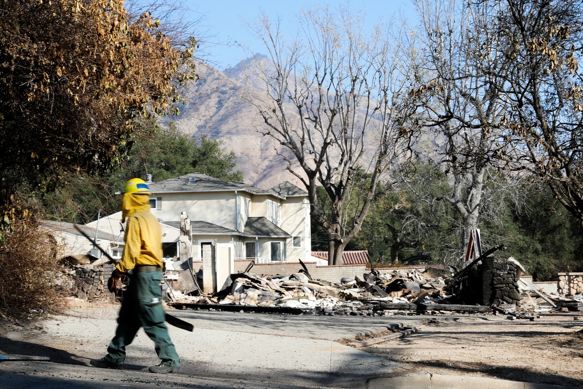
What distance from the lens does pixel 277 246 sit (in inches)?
1736

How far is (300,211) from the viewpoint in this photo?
49.7 metres

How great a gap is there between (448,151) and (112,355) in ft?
25.3

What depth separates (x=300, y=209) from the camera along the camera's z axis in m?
49.4

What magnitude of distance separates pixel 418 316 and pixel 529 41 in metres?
7.44

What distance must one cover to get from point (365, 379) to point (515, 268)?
513 inches

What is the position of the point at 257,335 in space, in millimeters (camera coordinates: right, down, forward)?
(-537, 2211, 9773)

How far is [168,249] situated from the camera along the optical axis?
128ft

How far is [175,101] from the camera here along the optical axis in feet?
35.6

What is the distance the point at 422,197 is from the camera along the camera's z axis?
116ft

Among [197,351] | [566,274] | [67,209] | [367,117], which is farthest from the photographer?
[367,117]

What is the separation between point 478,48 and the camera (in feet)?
40.3

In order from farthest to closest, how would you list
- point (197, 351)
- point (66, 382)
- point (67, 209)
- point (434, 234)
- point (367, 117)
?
1. point (434, 234)
2. point (367, 117)
3. point (67, 209)
4. point (197, 351)
5. point (66, 382)

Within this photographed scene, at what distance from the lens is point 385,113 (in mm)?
36219

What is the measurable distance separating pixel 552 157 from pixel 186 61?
21.1 feet

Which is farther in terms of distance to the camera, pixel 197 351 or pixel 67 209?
pixel 67 209

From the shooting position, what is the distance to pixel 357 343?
9.73 meters

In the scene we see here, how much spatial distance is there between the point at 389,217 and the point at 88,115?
56417 millimetres

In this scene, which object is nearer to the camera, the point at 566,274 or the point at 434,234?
the point at 566,274

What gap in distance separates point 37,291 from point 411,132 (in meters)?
7.30

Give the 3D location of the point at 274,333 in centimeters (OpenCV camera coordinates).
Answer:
(-28, 228, 1015)

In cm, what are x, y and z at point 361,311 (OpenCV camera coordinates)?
(184, 309, 1641)

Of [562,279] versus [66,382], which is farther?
[562,279]
